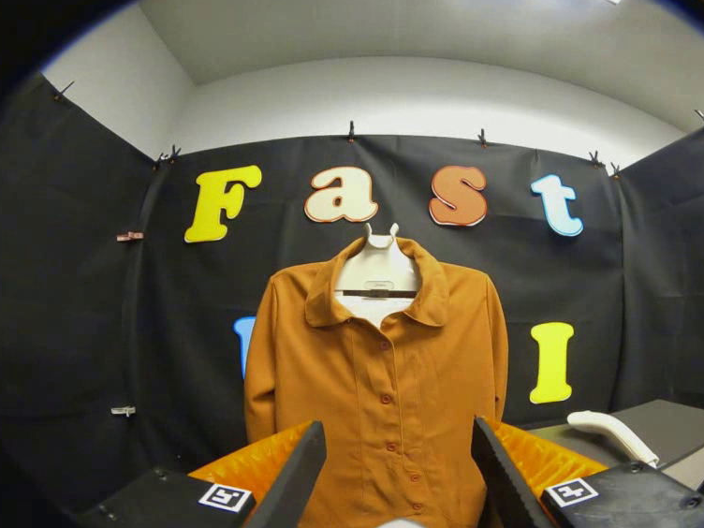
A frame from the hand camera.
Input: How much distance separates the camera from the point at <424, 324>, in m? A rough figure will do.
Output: I'd say 0.45 metres.
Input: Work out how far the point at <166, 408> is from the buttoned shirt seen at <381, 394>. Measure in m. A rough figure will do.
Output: They're about 0.96 metres apart.
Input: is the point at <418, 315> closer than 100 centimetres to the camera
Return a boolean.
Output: true
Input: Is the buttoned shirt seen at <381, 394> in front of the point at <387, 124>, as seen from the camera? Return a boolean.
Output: true
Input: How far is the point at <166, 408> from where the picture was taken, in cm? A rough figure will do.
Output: It's about 86 centimetres away.
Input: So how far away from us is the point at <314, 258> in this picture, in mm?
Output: Approximately 956 millimetres.
